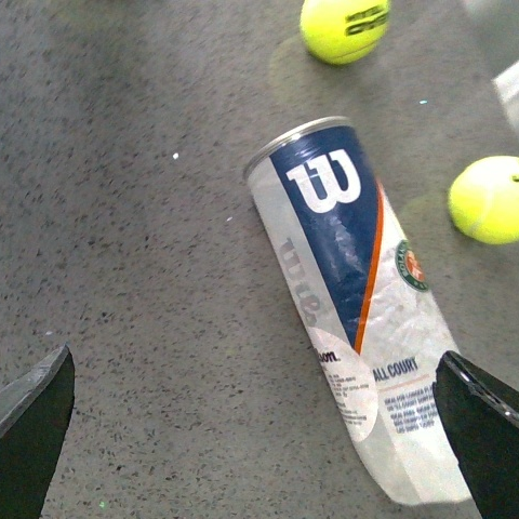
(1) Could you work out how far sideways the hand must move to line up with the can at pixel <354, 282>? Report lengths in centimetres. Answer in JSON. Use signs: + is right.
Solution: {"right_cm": 6.6}
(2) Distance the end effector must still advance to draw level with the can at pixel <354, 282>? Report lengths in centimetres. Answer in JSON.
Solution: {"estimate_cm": 11.6}
